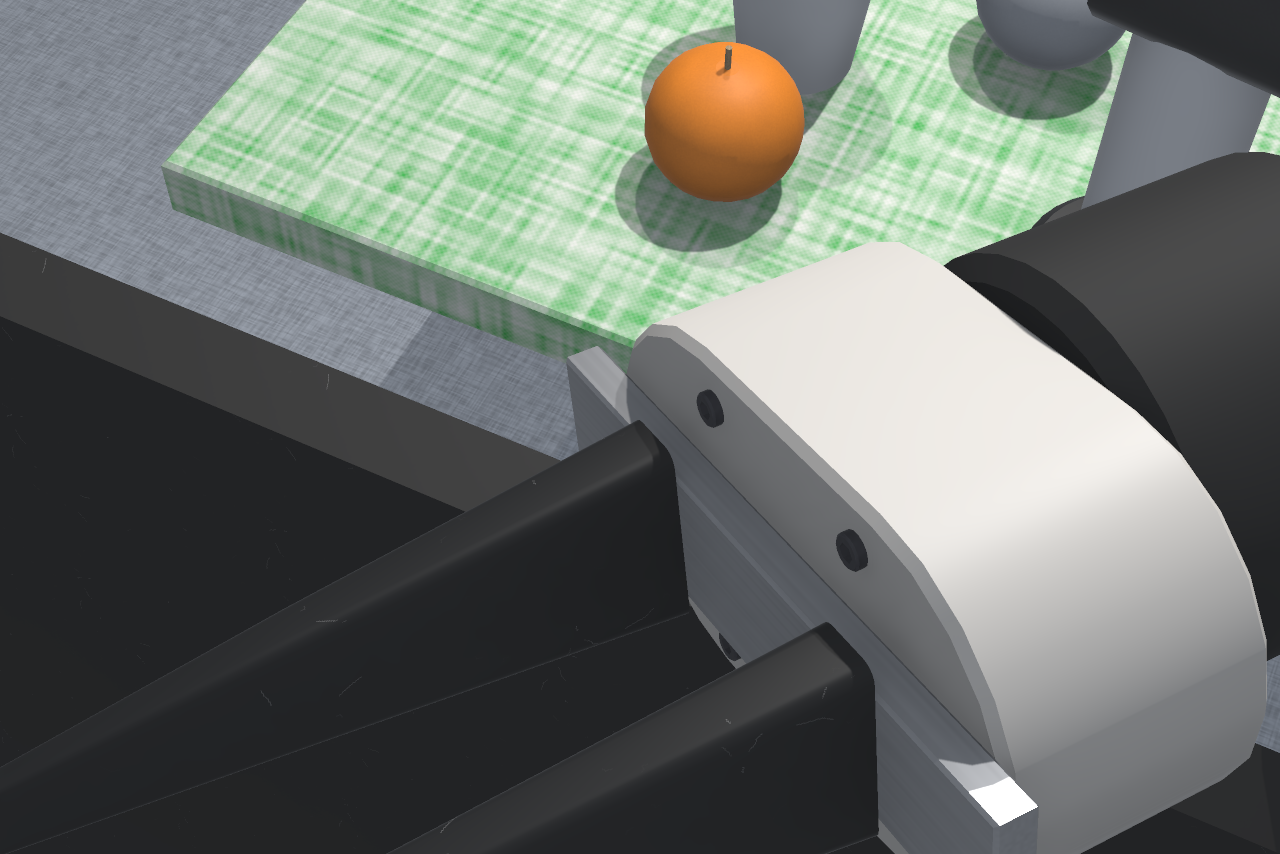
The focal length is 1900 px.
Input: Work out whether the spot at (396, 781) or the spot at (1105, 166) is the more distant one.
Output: spot at (1105, 166)
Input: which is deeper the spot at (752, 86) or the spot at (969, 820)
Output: spot at (752, 86)
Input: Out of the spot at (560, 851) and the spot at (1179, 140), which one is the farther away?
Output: spot at (1179, 140)
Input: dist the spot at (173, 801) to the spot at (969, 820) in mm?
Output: 473
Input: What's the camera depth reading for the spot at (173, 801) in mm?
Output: 632
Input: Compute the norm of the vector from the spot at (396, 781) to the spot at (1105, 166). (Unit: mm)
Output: 317
